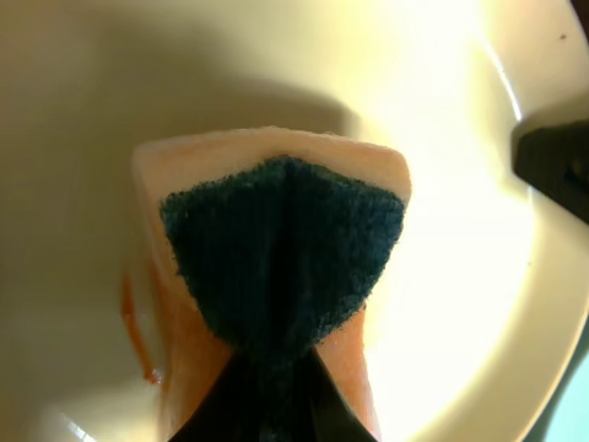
Work out whether pixel (173, 70) or pixel (448, 395) is the more distant one. pixel (448, 395)
Camera-to-pixel (86, 350) range? around 9.4 centimetres
I wonder if the sponge near (282, 247) is further away from the camera than pixel (458, 404). Reply YES or NO. NO
Now find how far the sponge near (282, 247) is from pixel (86, 350). around 5.7 centimetres
Range to pixel (300, 37)? around 10.3 centimetres
